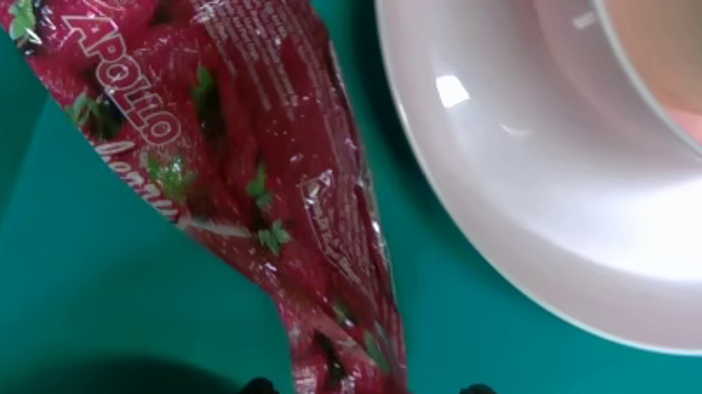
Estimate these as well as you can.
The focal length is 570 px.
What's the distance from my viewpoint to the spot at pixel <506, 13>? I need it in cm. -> 13.7
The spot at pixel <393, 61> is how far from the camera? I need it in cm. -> 12.4
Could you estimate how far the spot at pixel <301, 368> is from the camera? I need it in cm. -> 15.1
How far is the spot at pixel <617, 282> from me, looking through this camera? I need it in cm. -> 14.9
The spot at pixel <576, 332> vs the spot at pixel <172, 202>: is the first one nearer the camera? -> no
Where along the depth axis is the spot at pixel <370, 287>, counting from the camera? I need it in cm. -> 12.9
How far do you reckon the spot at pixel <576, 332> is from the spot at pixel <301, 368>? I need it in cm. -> 8.1
